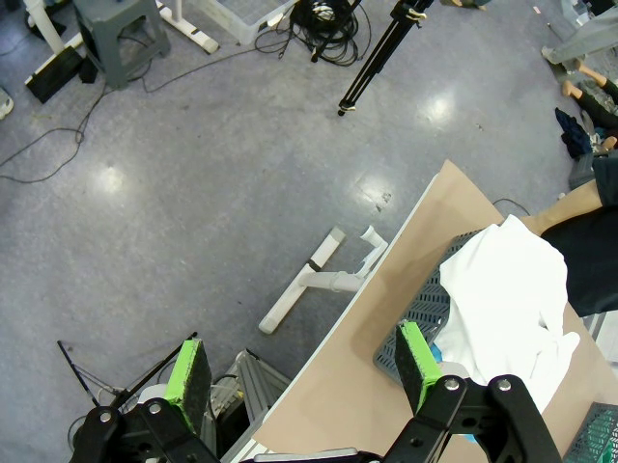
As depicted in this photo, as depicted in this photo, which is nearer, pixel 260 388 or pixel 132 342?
pixel 260 388

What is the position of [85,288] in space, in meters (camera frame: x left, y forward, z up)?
(0.898, 1.195, -0.216)

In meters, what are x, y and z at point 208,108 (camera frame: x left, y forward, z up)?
(0.430, 1.385, 0.542)

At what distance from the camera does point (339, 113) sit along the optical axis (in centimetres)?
153.1

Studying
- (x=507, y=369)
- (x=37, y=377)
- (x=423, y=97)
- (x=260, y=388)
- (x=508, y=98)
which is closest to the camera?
(x=507, y=369)

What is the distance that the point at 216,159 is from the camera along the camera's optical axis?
137.4cm

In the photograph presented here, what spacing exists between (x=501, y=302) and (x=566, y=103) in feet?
8.970

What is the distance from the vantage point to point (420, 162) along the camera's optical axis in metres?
1.620

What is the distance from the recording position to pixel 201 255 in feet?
4.353

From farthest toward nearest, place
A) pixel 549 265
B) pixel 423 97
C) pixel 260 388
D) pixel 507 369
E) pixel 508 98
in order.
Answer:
pixel 508 98 → pixel 423 97 → pixel 260 388 → pixel 549 265 → pixel 507 369

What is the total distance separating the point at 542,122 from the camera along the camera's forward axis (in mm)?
1955

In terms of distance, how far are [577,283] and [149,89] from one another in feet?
5.668

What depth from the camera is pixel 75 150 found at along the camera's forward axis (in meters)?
1.225

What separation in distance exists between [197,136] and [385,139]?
85.5 cm

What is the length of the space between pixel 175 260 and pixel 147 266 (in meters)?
0.117

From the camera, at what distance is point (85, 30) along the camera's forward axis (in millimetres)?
1030

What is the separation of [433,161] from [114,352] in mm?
1691

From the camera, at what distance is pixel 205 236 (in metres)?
1.336

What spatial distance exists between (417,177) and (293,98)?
2.263ft

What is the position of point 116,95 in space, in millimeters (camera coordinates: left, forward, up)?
(846, 1287, 617)

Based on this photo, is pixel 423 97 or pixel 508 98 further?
pixel 508 98

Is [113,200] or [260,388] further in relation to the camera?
[113,200]

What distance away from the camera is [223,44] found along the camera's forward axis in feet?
4.692
